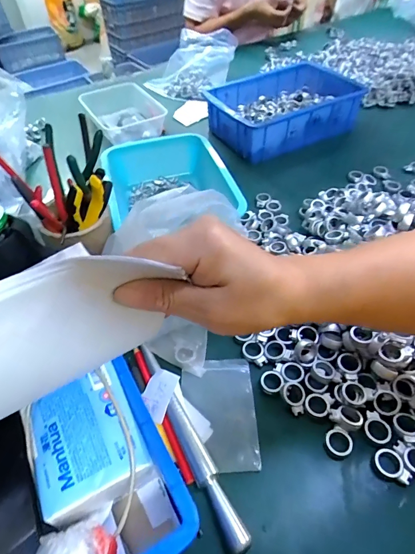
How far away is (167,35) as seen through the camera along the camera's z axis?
2128mm

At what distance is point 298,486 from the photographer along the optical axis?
14.12 inches

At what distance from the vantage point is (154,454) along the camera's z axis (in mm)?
285

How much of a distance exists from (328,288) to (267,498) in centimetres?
25.5

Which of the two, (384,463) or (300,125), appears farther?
(300,125)

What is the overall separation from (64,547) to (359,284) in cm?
26.9

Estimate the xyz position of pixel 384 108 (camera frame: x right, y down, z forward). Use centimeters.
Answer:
(38.4, -36.5, 78.4)

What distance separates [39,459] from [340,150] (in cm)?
69.3

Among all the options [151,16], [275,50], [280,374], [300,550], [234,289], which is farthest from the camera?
[151,16]

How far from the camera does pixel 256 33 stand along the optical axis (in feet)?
3.763

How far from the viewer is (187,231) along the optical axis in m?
0.196

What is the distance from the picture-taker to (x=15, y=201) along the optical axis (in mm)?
491

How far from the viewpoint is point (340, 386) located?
0.391 meters

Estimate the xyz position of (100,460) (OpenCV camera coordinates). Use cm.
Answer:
(-8.4, 14.5, 27.5)

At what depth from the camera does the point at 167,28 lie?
2099mm

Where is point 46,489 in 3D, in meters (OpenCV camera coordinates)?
(-0.122, 0.161, 0.263)

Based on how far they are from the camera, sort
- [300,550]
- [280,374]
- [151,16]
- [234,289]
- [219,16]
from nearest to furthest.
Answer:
[234,289] → [300,550] → [280,374] → [219,16] → [151,16]

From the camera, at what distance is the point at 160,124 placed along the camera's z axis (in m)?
0.808

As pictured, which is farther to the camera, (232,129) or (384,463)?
(232,129)

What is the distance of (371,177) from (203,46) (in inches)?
22.63

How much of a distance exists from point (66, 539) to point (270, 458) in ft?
0.691

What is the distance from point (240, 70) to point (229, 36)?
0.127 m

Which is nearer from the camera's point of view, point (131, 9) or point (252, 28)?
point (252, 28)
